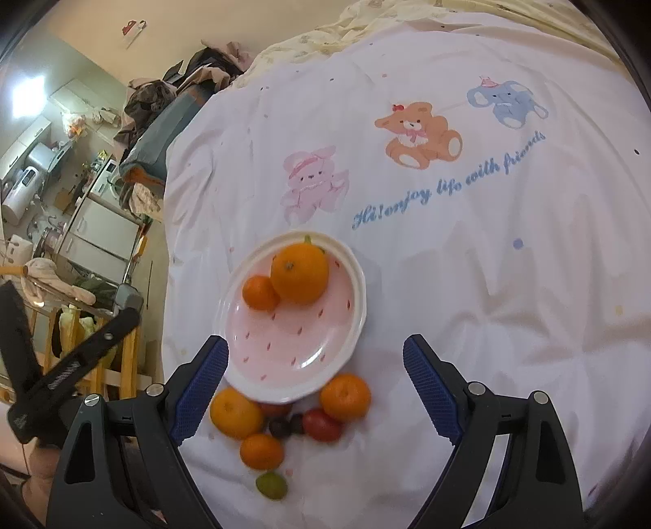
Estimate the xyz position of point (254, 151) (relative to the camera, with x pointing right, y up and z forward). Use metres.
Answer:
(-0.117, 0.228, 0.433)

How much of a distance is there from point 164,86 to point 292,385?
97.5 cm

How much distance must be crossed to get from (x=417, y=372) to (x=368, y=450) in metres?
0.127

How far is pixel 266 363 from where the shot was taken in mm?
265

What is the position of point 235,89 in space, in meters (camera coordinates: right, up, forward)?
(-0.262, 0.589, 0.628)

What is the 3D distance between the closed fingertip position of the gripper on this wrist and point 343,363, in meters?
0.086

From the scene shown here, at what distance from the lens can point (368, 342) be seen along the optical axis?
0.219 meters

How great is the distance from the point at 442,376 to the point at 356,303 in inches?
5.93

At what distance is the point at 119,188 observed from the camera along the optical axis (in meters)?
1.965

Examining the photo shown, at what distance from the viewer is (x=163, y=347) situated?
13.54 inches

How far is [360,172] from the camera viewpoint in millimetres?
300

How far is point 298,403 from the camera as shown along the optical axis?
228 millimetres

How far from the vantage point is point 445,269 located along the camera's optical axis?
20.4 cm

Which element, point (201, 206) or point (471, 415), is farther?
point (201, 206)

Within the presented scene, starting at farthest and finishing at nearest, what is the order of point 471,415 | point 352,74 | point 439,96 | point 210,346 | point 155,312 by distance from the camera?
point 155,312 → point 352,74 → point 439,96 → point 210,346 → point 471,415

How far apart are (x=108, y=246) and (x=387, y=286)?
269.0cm

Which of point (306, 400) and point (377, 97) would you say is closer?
point (306, 400)

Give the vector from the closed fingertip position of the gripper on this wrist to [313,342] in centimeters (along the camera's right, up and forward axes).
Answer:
(-0.4, -3.7, 12.4)

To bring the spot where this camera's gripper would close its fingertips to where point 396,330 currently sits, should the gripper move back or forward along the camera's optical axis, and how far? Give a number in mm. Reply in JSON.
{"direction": "forward", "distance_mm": 80}

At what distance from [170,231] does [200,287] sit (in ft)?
0.756

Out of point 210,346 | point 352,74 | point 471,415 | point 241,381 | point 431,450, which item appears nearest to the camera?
point 471,415

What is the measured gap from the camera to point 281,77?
0.527 m

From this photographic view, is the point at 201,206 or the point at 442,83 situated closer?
the point at 442,83

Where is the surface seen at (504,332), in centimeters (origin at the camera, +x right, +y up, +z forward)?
(15.5, -5.1, 15.9)

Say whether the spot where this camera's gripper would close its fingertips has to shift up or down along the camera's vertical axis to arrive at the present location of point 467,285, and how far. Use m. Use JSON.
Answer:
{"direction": "up", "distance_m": 0.023}

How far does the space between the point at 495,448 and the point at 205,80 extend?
116.2cm

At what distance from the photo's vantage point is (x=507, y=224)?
0.599 ft
